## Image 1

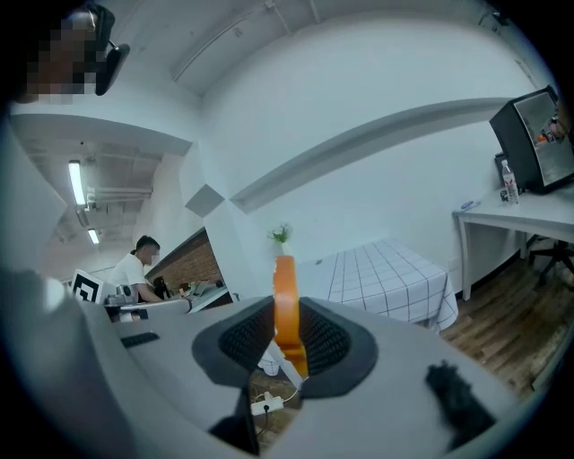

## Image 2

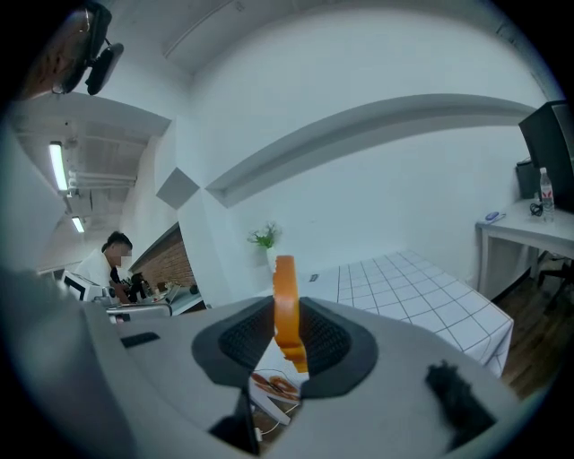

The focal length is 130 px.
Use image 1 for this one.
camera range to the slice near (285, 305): 10.3 centimetres
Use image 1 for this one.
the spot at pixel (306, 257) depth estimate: 91.6 centimetres
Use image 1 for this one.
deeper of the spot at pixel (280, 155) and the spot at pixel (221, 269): the spot at pixel (221, 269)
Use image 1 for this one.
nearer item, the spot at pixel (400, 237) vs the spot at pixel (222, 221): the spot at pixel (400, 237)
